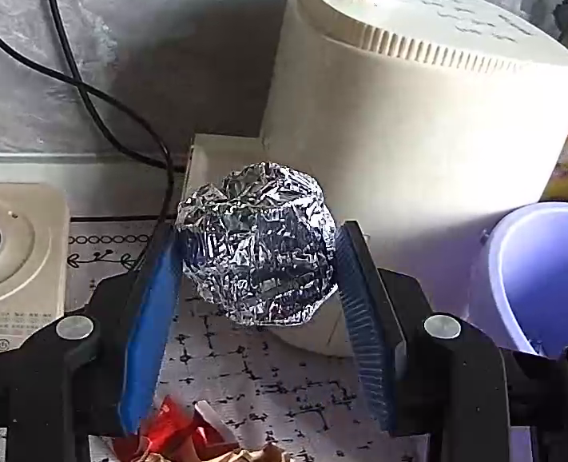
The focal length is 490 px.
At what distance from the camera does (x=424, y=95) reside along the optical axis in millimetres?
238

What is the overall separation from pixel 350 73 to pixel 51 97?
0.291 metres

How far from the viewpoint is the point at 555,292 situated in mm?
334

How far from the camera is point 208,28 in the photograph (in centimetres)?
40.1

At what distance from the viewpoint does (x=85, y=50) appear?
1.241 feet

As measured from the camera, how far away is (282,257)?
114mm

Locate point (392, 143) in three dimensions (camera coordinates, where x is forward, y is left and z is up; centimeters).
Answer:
(25.8, -5.9, 4.6)

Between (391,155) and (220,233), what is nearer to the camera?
(220,233)

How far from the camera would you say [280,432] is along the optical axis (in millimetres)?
332

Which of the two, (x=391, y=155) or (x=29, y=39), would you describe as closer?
(x=391, y=155)

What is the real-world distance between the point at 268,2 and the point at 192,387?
1.068ft

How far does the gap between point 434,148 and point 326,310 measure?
141 mm

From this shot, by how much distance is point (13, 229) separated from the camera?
382mm

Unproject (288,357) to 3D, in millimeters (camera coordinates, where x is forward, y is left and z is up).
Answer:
(383, -5, -101)

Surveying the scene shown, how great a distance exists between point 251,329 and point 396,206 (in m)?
0.175

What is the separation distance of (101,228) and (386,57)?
32.5 centimetres

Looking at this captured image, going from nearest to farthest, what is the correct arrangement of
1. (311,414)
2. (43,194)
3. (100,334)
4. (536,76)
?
(100,334) < (536,76) < (311,414) < (43,194)

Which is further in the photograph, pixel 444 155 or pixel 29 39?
pixel 29 39

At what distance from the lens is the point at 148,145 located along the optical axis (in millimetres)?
456

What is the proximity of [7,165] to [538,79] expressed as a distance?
44.4 centimetres

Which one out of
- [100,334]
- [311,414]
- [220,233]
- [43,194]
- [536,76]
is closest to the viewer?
[100,334]

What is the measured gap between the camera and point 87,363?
7.9cm

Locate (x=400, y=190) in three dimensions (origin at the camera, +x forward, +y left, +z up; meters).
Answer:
(0.276, -0.067, 0.021)
